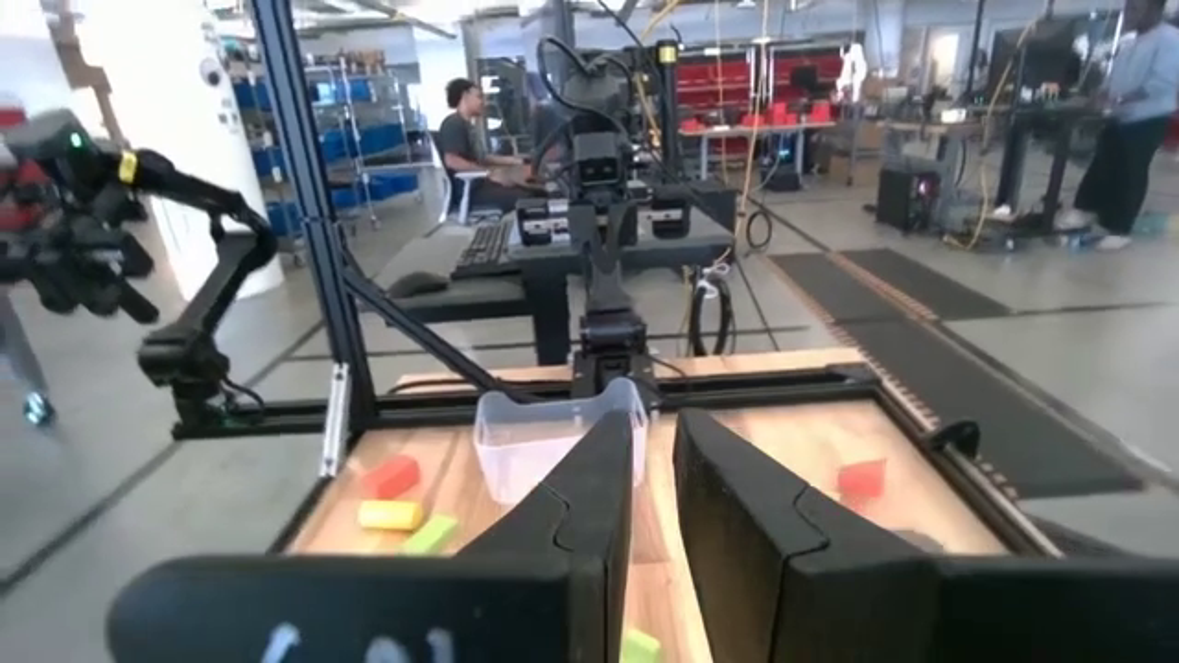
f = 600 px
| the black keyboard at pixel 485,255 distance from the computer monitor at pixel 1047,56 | 4404 mm. |
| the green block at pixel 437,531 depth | 618 mm. |
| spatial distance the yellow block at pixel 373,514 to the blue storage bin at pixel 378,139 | 4928 mm. |
